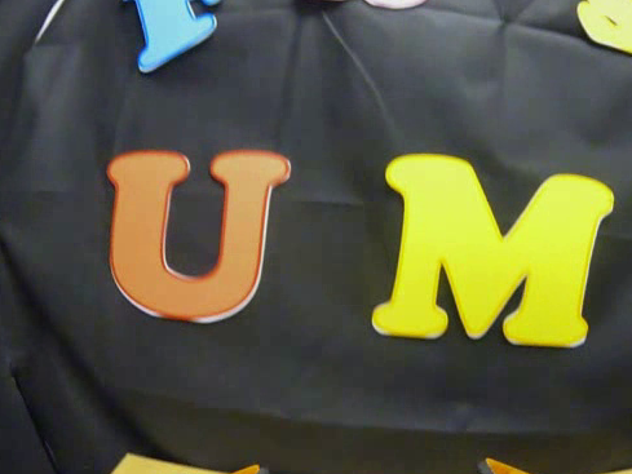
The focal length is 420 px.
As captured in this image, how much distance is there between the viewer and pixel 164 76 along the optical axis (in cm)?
56.7

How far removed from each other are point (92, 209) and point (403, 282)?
49.4cm

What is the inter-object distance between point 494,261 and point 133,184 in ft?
1.764

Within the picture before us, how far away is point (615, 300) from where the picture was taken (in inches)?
19.23

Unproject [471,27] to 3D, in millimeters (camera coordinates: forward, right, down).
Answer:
(500, 205, -361)

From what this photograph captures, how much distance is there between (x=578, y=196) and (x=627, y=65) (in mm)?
283

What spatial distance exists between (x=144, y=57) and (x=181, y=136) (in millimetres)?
188

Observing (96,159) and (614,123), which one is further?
(96,159)

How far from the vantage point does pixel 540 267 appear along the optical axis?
0.510 metres

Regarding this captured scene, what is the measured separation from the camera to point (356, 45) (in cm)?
52.7

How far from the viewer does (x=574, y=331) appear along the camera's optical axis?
508mm

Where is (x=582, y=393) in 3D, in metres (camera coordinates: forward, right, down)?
(0.508, 0.422, 0.274)

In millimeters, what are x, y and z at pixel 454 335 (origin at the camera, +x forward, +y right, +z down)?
(544, 196, 157)

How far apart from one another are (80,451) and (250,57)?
0.888 metres

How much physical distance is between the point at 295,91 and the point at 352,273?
0.302 meters

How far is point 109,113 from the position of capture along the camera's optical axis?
0.578m

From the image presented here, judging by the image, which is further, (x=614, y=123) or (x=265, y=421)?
(x=265, y=421)

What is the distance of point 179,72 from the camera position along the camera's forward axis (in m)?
0.565

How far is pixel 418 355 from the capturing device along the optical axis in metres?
0.553

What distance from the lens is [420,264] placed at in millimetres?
538
